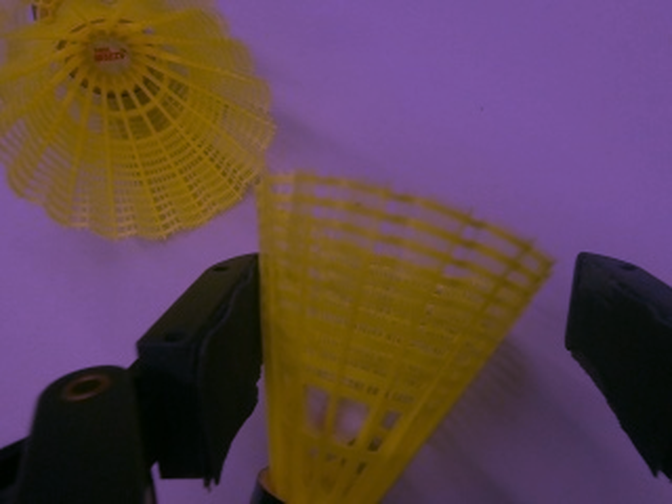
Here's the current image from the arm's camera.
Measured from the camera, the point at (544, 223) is 5.1 in away.
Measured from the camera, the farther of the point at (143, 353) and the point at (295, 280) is the point at (295, 280).
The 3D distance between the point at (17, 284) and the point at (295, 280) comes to 4.0 in.
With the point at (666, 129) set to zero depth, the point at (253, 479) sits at -1.2 in.
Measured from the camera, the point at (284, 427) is 3.4 in away.
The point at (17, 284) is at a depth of 5.7 in.
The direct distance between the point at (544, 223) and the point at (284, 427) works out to 3.7 in.
